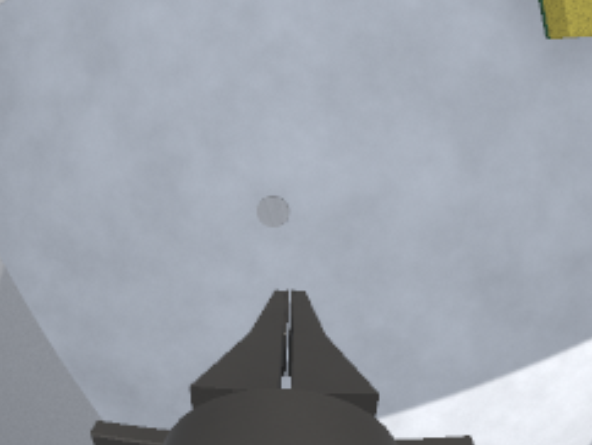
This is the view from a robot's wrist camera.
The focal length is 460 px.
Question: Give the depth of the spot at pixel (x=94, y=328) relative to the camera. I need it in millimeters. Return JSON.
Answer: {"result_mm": 375}

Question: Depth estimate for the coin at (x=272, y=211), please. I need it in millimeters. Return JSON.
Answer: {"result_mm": 328}

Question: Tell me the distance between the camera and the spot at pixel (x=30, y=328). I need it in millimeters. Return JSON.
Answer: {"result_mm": 1402}

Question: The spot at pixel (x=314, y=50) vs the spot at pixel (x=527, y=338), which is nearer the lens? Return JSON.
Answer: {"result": "spot at pixel (x=314, y=50)"}

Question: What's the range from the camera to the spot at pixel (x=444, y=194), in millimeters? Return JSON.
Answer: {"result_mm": 318}

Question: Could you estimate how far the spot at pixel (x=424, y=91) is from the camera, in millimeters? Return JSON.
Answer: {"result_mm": 297}

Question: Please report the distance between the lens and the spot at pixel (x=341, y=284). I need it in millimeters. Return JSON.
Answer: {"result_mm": 345}

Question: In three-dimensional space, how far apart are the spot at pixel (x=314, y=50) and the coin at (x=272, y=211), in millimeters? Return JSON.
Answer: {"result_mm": 116}

